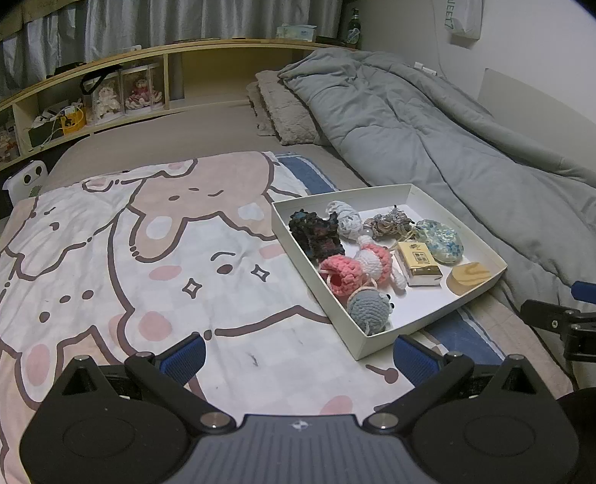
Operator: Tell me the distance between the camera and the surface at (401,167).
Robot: The surface at (401,167) sits about 23.1 inches away.
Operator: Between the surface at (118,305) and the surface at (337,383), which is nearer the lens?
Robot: The closer one is the surface at (337,383).
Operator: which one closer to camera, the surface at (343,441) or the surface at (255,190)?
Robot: Closer: the surface at (343,441)
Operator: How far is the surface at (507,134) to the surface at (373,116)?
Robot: Roughly 15.5 inches.
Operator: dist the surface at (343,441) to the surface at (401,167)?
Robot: I get 24.3 inches.
